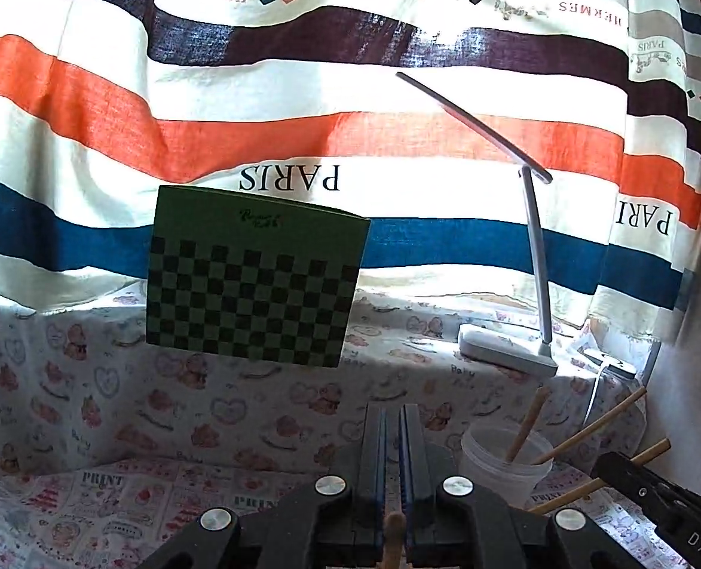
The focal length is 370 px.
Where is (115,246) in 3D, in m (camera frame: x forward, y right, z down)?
(0.311, -0.235, -0.043)

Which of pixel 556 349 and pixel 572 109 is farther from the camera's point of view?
pixel 556 349

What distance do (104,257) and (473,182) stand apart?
0.434 metres

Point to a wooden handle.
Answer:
(392,544)

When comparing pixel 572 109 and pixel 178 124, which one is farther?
pixel 572 109

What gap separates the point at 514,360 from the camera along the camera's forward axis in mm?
395

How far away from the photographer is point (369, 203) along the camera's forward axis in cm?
44.8

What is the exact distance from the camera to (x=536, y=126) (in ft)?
1.286

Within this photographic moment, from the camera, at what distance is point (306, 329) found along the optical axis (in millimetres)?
305

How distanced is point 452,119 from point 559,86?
5.82 inches

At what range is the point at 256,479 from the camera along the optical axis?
33.3cm

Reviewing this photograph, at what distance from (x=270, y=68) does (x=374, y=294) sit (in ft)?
0.959

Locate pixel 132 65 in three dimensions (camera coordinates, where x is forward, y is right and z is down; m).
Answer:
(0.253, -0.207, -0.208)

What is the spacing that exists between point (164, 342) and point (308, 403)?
15.1cm

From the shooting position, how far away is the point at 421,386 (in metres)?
0.366

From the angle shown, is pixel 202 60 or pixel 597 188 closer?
pixel 202 60

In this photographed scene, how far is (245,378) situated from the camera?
32.4 cm

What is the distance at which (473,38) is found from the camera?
15.01 inches
